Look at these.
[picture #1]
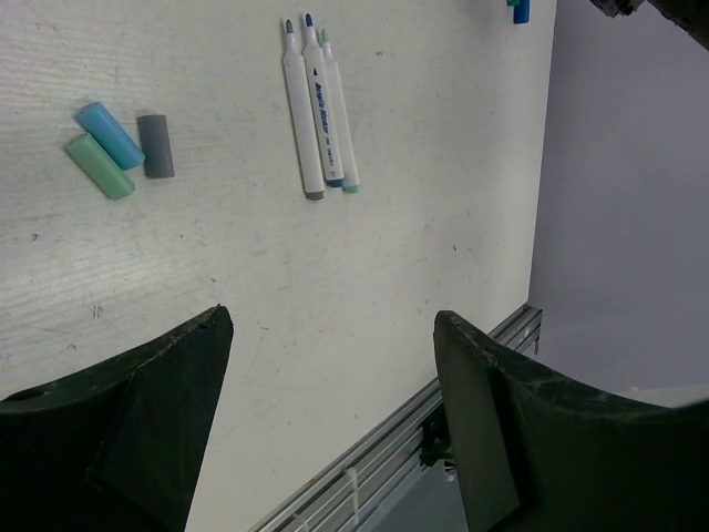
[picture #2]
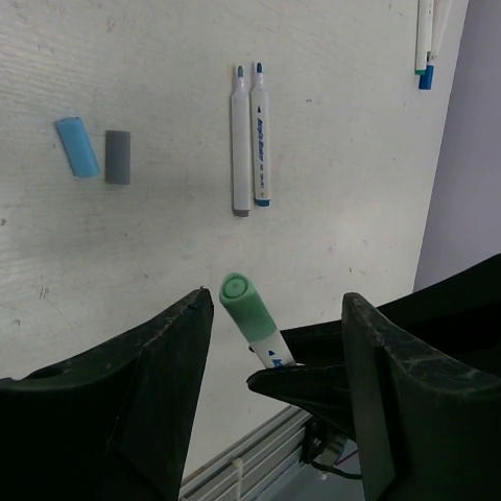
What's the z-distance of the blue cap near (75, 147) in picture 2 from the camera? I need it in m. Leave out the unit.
0.214
